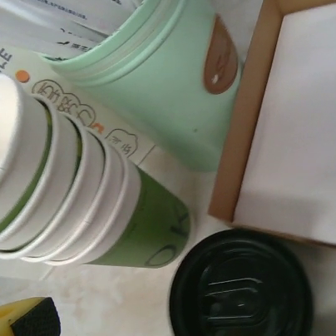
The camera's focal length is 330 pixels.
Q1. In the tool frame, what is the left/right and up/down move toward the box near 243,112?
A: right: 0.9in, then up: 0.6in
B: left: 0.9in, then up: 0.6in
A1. A

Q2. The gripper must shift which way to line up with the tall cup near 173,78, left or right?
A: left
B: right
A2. A

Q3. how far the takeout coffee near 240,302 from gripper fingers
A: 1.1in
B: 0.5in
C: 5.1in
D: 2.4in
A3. C

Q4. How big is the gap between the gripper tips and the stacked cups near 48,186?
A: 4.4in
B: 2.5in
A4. A

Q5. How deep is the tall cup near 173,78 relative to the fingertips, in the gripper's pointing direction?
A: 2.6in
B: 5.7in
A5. B

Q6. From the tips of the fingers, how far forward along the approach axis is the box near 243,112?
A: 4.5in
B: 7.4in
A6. B

